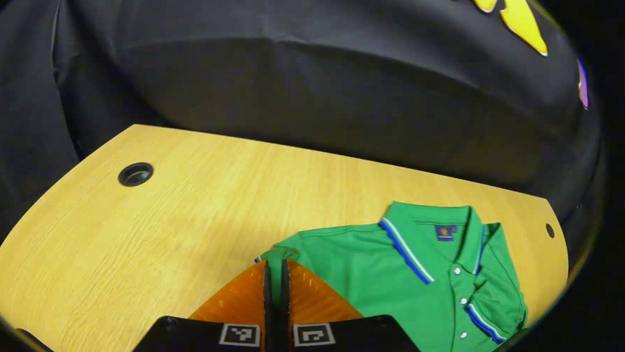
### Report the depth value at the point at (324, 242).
around 21.1 cm

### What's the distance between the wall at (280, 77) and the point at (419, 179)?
around 26.2 cm

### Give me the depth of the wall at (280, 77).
around 26.8 cm

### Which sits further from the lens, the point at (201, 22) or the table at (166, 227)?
the point at (201, 22)

